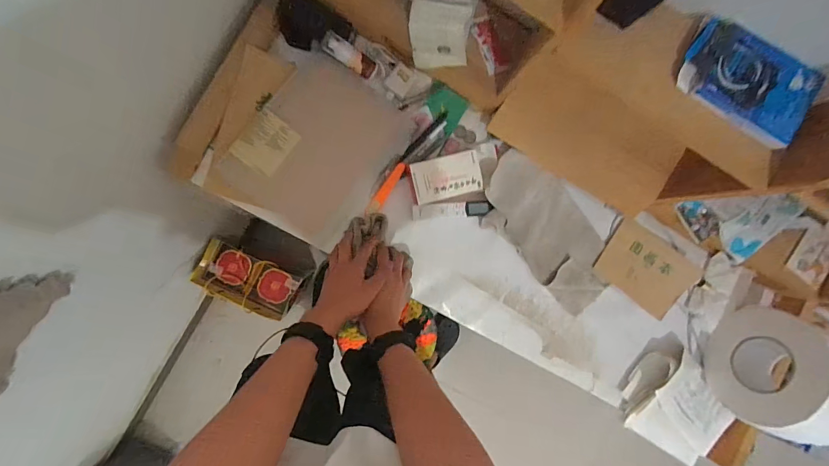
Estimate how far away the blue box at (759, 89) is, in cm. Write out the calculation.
Endpoints: (686, 48), (805, 116)
Actual size: about 16.8 cm
Apparent size = sqrt((805 - 686)^2 + (116 - 48)^2) = 137 px
Focal length: about 370 px
Depth = focal length * actual size / apparent size = 370 * 16.8 / 137 = 45.4 cm
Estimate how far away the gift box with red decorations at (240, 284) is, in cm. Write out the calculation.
Endpoints: (198, 260), (294, 302)
Actual size: about 28.6 cm
Apparent size = sqrt((294 - 198)^2 + (302 - 260)^2) = 105 px
Depth = focal length * actual size / apparent size = 370 * 28.6 / 105 = 100.8 cm
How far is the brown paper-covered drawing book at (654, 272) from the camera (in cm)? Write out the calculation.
Endpoints: (611, 235), (679, 298)
Actual size: about 18.3 cm
Apparent size = sqrt((679 - 611)^2 + (298 - 235)^2) = 93 px
Depth = focal length * actual size / apparent size = 370 * 18.3 / 93 = 72.8 cm
